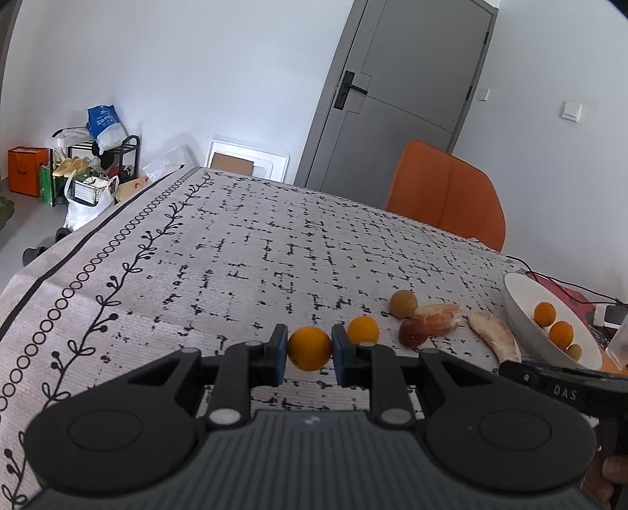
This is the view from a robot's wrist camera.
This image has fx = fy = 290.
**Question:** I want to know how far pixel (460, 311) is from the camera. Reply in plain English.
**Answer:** Maybe 262 millimeters.

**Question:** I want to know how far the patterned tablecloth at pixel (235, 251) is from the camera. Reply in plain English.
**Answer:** Maybe 266 millimeters.

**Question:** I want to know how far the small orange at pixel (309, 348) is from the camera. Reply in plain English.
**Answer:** Maybe 125 millimeters.

